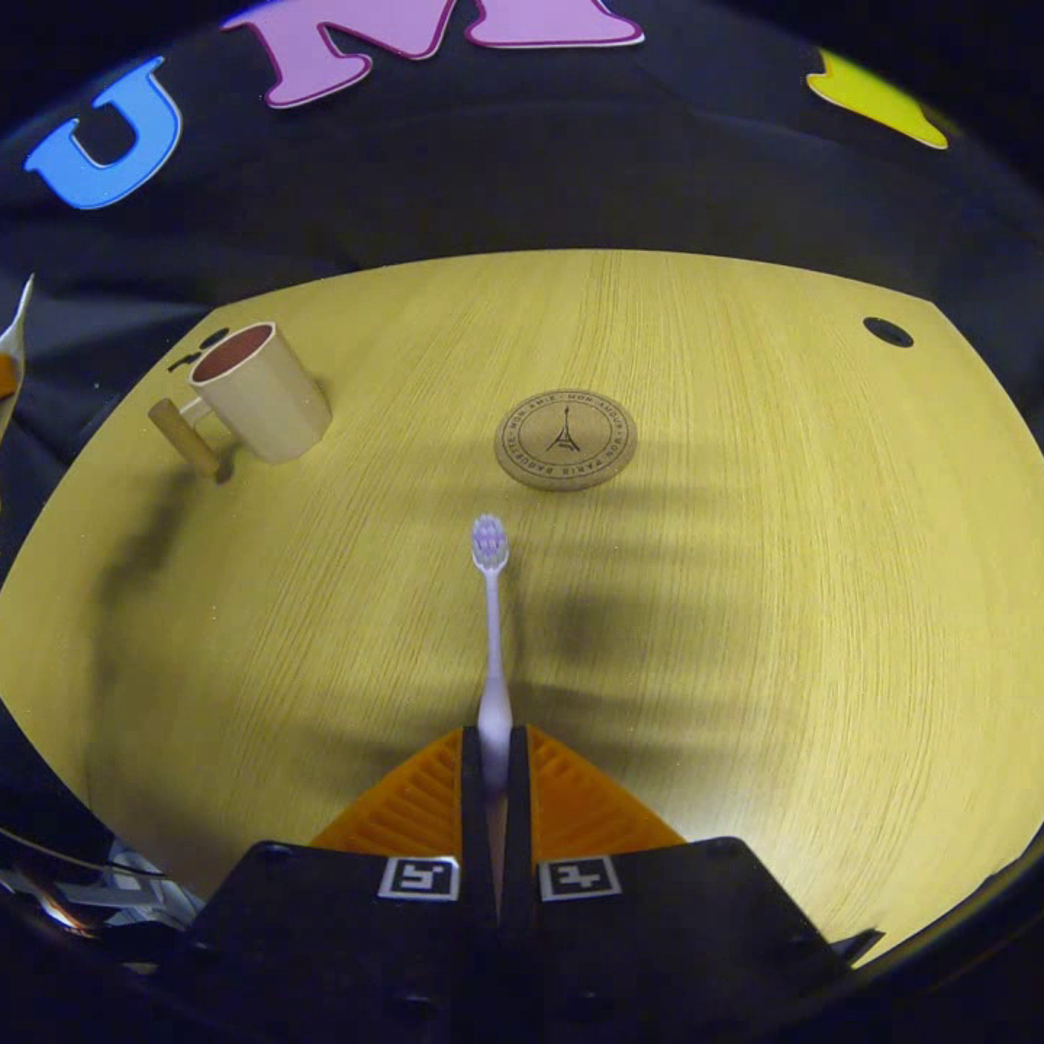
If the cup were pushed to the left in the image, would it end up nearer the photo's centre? No.
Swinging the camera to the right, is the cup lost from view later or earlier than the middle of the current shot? Earlier.
